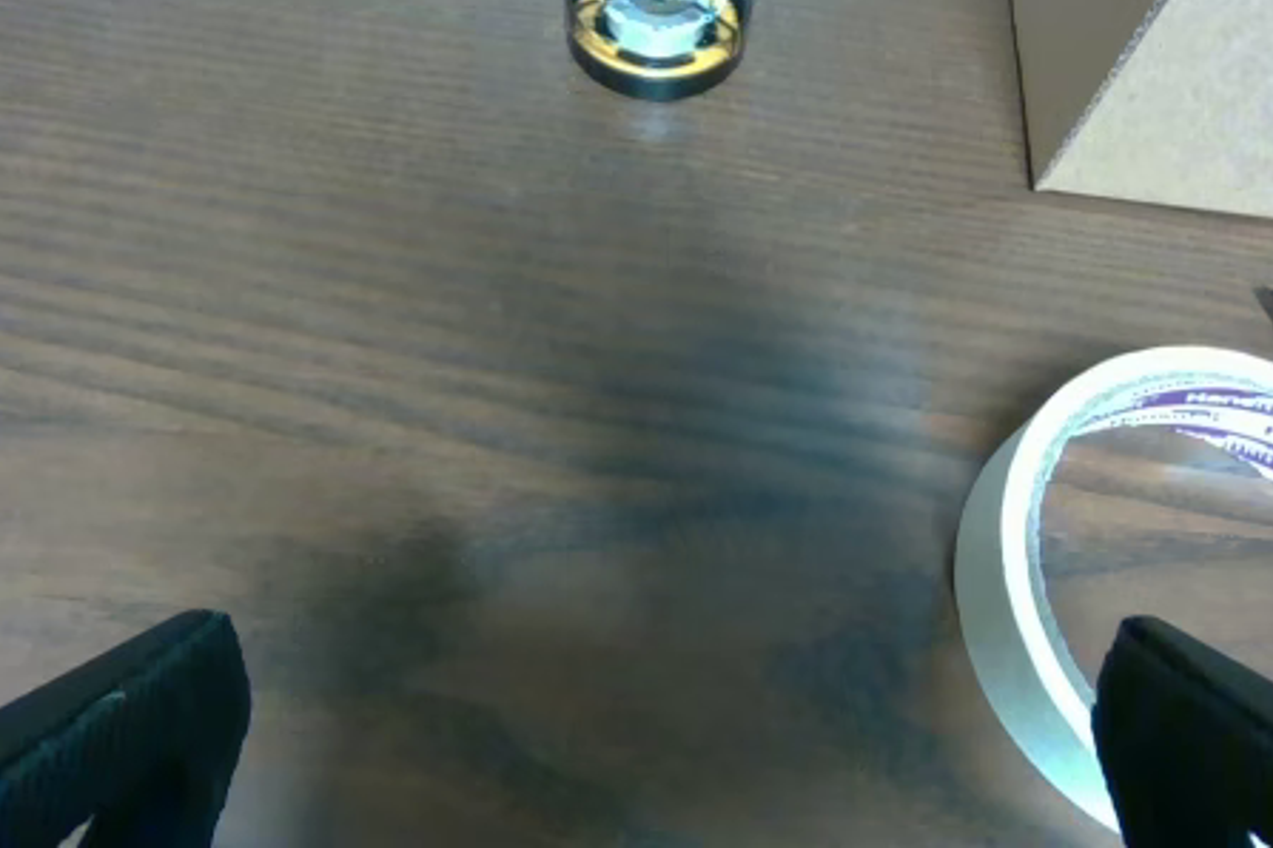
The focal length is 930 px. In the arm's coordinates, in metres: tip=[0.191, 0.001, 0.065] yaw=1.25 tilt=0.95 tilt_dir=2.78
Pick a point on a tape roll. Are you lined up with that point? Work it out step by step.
Tape roll: at (1217, 394)
Going straight down, the gripper lands at: (628, 733)
Gap right in the image ≈ 0.113 m
Gap up in the image ≈ 0.062 m
Image right, in the arm's axes = (cos(yaw), sin(yaw)) = (cos(1.25), sin(1.25)) = (0.315, 0.949)
Image up, in the arm's axes = (-sin(yaw), cos(yaw)) = (-0.949, 0.315)
Move = gap right × image right + gap up × image up = 0.113 × (0.315, 0.949) + 0.062 × (-0.949, 0.315) = (-0.023, 0.127) m
New position = tip + move = (0.191, 0.001) + (-0.023, 0.127) = (0.168, 0.128) m
Distance to move = √((-0.023)² + 0.127²) = 0.129 m
Lined up (within 0.02 m)? 0.129 ≥ 0.02, so no
